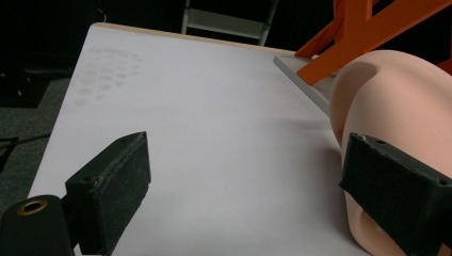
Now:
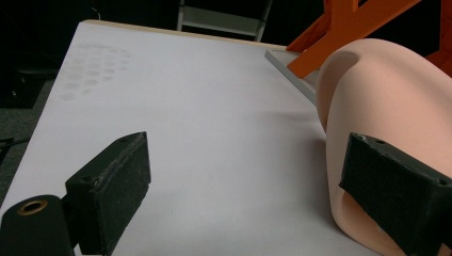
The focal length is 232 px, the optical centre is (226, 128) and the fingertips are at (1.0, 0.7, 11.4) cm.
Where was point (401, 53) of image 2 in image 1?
[419, 65]
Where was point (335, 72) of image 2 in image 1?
[351, 82]
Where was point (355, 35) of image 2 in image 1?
[369, 44]
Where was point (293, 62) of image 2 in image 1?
[303, 68]
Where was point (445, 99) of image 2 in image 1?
out of view
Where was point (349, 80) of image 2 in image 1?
[367, 92]
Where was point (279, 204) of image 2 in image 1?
[288, 212]
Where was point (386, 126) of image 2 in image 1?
[404, 135]
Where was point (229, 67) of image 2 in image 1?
[239, 73]
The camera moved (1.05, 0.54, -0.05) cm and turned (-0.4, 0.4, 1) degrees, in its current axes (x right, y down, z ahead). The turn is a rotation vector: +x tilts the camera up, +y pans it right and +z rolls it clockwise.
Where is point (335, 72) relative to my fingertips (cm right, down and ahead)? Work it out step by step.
In image 1: (351, 82)
Lens distortion: small, but there's too little parallax to triangulate reliably
Estimated depth: about 19.1 cm
Right of the camera = (x - centre x) * depth / focal length = (335 - 226) * 19.1 / 232 = 9.0 cm
Down from the camera = (y - centre y) * depth / focal length = (72 - 128) * 19.1 / 232 = -4.6 cm
From the fingertips = (right, down, depth) - fingertips = (9.0, -4.6, 19.1) - (1.0, 0.7, 11.4) = (8.0, -5.3, 7.7) cm
Is that point where the fingertips would close? no
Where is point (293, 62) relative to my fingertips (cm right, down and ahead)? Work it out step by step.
In image 1: (303, 68)
Lens distortion: small
With the camera's turn undone = (303, 68) rotated by (0.4, -0.4, -1) degrees = (300, 65)
Disparity in x = 300 - 293 = 7 px, too small to triangulate
Estimated depth: about 34.4 cm
Right of the camera: about 10.1 cm
Down from the camera: about -9.8 cm
From the fingertips = (right, down, depth) - fingertips = (10.1, -9.8, 34.4) - (1.0, 0.7, 11.4) = (9.1, -10.5, 23.0) cm
Is that point where the fingertips would close? no
